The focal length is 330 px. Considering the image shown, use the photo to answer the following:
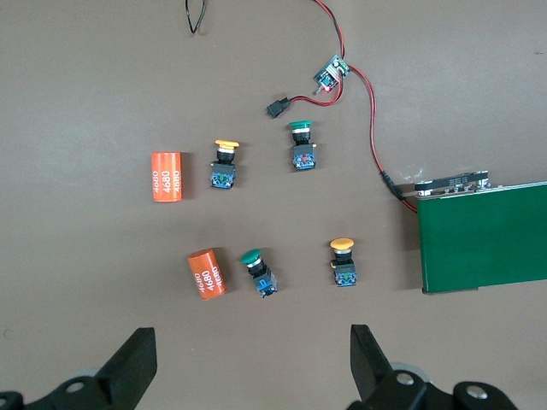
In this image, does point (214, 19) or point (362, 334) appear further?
point (214, 19)

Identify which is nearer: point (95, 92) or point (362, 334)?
point (362, 334)

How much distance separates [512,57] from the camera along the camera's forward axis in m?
0.517

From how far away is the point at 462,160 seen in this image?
0.548m

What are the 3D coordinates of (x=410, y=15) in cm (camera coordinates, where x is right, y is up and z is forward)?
(21.1, 30.3, 51.4)

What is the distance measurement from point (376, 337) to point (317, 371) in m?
0.130

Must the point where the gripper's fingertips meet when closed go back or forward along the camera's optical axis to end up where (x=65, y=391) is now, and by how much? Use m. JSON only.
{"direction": "back", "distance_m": 0.063}

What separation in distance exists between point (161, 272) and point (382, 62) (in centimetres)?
52.4

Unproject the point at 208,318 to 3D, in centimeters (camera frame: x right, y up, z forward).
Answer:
(-12.6, -20.5, 62.0)

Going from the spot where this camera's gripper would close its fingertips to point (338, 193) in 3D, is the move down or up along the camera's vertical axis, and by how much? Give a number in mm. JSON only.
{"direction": "up", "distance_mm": 88}

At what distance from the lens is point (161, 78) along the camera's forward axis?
55.0 centimetres

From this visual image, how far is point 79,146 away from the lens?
1.890ft

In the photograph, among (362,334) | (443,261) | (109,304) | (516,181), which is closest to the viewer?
(362,334)

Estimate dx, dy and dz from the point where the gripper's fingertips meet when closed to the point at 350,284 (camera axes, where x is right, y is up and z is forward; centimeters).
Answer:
(13.8, -6.6, 40.0)

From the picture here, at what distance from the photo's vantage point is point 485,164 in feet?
1.795

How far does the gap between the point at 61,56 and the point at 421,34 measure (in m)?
0.592

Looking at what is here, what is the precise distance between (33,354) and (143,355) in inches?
27.69

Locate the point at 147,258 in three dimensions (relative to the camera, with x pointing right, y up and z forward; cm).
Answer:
(-23.6, -9.1, 60.6)

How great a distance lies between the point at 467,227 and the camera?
0.496 meters

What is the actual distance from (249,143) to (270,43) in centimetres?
16.3

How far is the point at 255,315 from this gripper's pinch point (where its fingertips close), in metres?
0.471

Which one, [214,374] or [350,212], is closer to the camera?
[350,212]

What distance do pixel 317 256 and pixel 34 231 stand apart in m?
0.521

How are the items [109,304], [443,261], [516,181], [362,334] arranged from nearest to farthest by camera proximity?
[362,334], [443,261], [516,181], [109,304]

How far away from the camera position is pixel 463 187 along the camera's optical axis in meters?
0.510

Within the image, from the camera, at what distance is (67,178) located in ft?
1.923

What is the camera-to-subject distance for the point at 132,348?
0.423 ft
